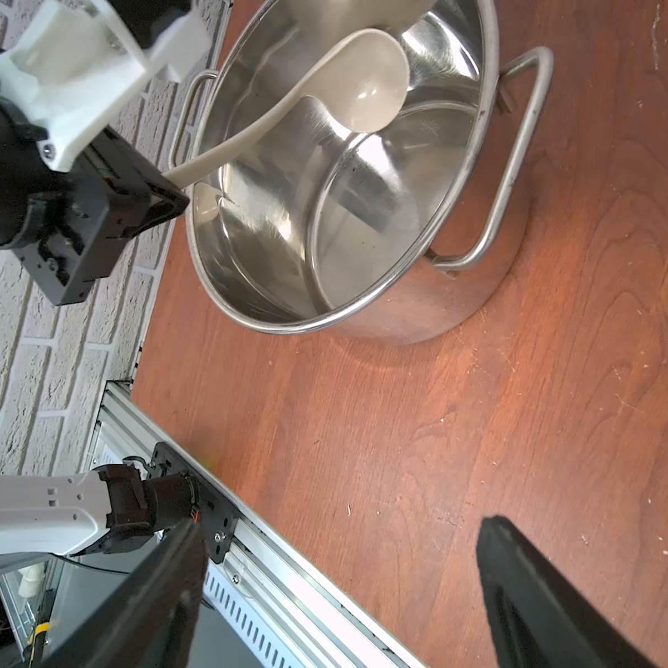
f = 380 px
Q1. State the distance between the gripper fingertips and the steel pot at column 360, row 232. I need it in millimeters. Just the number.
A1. 357

